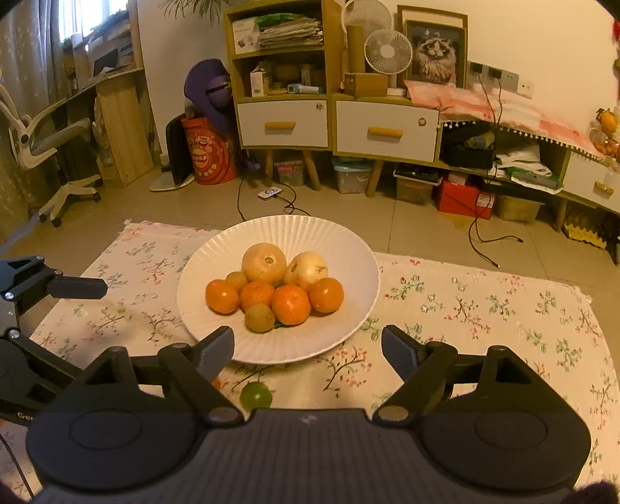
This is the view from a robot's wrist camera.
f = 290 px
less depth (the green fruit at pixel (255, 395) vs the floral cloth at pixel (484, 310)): the green fruit
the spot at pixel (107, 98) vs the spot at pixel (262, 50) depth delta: 30 cm
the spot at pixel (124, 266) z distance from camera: 37 cm
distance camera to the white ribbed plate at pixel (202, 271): 31 cm
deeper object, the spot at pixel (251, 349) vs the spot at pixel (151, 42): the spot at pixel (151, 42)
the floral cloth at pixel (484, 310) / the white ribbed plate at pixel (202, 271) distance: 32 cm
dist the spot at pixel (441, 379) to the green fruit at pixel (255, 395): 18 cm
